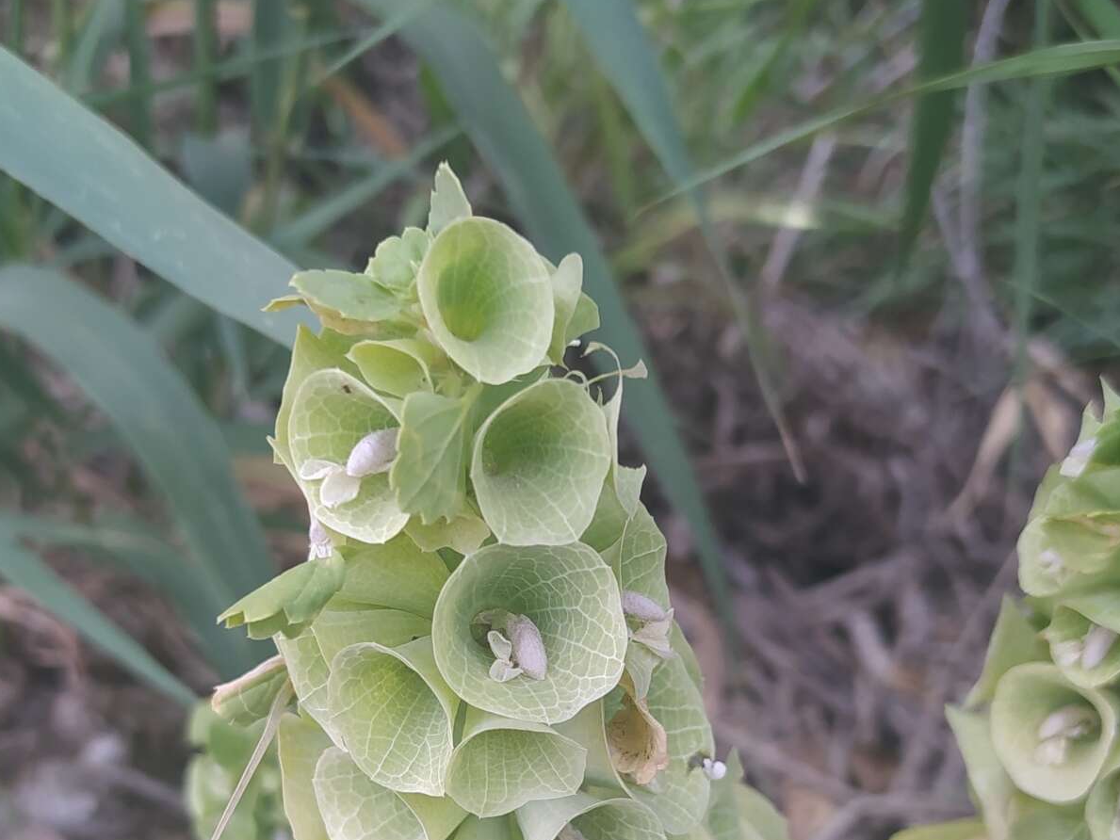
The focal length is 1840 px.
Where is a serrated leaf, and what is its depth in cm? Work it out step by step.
Position in the image: (431, 456)
Edge pixels: (426, 524), (433, 393)
Span in pixels = √((433 − 426)² + (524 − 393)²) = 131 px
True span ≈ 1.9 cm
Depth = focal length × true span / span in pixels = 1840 × 1.9 / 131 = 26.7 cm
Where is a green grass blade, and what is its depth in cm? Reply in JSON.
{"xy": [557, 238], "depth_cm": 45.9}
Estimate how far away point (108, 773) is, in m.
0.58
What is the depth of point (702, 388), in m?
0.70
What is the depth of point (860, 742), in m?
0.62
